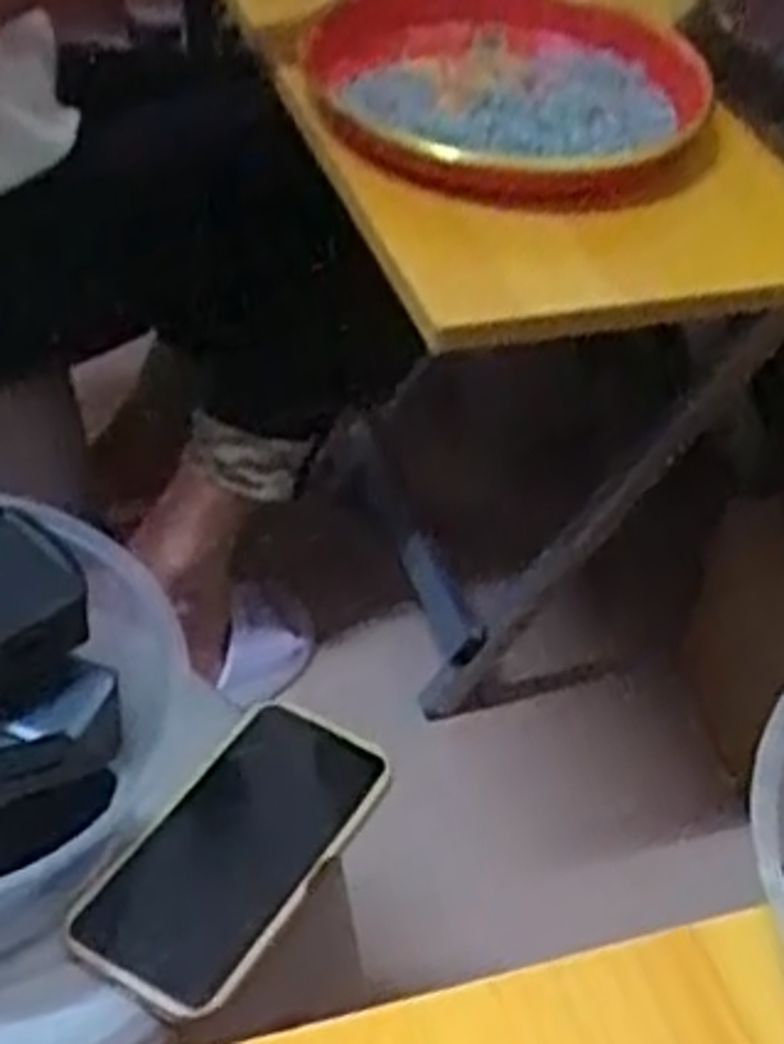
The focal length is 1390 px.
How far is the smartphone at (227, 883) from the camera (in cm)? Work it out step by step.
Edge pixels: (325, 722), (125, 989)
Physical size parallel to the image plane ≈ 15.3 cm
Size in the image = √((325 - 125)² + (989 - 722)²) = 334 px
Depth = focal length · physical size / size in the image = 1390 · 15.3 / 334 = 63.7 cm
